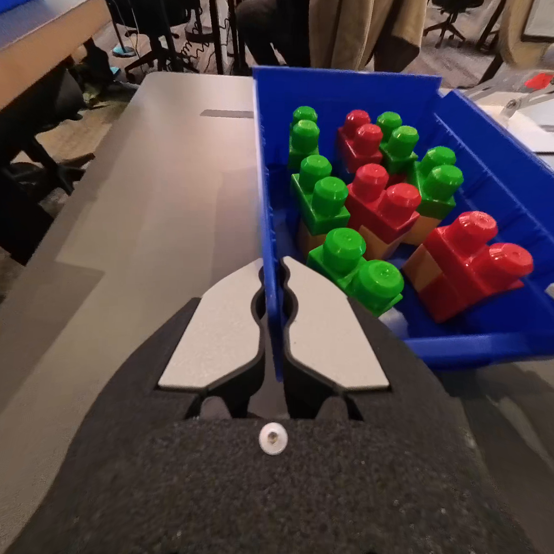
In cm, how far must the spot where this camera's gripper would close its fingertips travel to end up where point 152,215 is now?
18.8

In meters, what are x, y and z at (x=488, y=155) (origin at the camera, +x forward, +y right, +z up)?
(0.208, 0.190, 0.109)

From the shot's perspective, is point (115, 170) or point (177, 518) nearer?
point (177, 518)

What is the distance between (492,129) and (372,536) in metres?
0.298

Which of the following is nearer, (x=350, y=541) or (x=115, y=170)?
(x=350, y=541)

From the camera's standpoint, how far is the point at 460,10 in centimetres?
309.3

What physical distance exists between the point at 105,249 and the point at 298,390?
0.245 meters

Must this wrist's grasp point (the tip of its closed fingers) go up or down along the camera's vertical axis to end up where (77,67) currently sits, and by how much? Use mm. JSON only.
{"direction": "up", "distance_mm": 1489}

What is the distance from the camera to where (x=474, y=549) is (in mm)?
36

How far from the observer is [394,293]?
135mm

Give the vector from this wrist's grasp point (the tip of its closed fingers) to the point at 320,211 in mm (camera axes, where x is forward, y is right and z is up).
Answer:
(43, 36, 43)

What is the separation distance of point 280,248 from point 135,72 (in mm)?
2998

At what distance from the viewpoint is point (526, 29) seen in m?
0.245

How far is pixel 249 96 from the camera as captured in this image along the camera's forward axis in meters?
0.437

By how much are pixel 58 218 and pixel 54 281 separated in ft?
0.277

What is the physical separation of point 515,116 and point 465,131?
39.6 centimetres

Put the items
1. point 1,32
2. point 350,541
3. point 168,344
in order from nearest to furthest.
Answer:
1. point 350,541
2. point 168,344
3. point 1,32

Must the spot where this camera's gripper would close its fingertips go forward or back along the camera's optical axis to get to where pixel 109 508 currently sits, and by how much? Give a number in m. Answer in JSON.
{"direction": "back", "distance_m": 0.103}

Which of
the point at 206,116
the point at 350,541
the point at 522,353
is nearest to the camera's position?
the point at 350,541

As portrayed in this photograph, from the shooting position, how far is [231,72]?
1762mm

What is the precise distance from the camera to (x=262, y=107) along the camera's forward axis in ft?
0.853

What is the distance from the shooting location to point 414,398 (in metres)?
0.060

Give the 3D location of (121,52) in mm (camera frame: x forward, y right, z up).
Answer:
(2396, -1607, 2309)

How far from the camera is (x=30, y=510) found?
0.131 m

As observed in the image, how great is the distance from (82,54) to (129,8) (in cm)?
204.2

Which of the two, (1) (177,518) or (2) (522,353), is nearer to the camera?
(1) (177,518)

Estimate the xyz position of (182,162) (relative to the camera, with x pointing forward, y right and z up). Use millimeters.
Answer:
(314, -127, 155)
